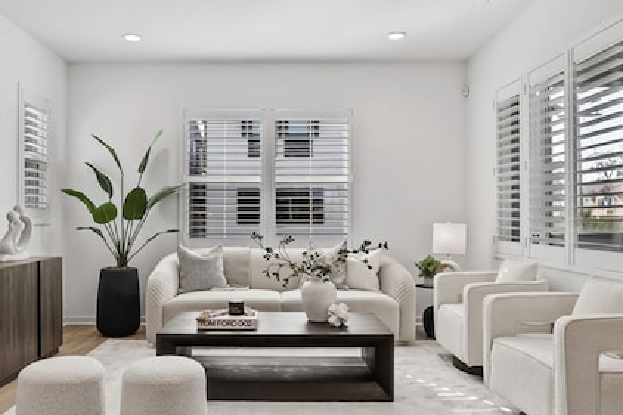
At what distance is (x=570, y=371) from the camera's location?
8.97 feet

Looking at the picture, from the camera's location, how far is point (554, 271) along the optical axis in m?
4.24

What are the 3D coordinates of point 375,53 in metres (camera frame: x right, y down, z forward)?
(0.62, -1.50, 5.78)

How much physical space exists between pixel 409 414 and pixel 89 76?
463cm

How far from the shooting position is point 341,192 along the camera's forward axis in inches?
238

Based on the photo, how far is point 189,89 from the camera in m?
5.99

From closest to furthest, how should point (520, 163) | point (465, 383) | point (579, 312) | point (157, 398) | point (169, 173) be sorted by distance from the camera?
point (157, 398)
point (579, 312)
point (465, 383)
point (520, 163)
point (169, 173)

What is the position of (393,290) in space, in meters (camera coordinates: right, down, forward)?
(0.71, 0.72, 5.11)

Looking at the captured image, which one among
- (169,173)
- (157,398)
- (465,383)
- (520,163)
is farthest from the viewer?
(169,173)

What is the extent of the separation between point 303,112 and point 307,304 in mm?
2699

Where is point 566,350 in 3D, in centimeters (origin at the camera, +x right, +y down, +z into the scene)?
(116, 66, 274)

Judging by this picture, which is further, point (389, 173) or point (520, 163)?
point (389, 173)

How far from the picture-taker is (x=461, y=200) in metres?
6.15

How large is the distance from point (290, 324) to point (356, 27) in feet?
8.61

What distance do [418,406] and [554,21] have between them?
2846 millimetres

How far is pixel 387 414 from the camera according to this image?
329 cm

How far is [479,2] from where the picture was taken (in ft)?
14.8

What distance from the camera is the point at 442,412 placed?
11.0 feet

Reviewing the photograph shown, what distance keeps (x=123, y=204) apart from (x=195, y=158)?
892 mm

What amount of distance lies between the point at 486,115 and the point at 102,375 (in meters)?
4.25

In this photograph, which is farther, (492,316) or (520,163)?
(520,163)

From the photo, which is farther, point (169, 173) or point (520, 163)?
point (169, 173)

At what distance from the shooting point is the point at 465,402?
140 inches
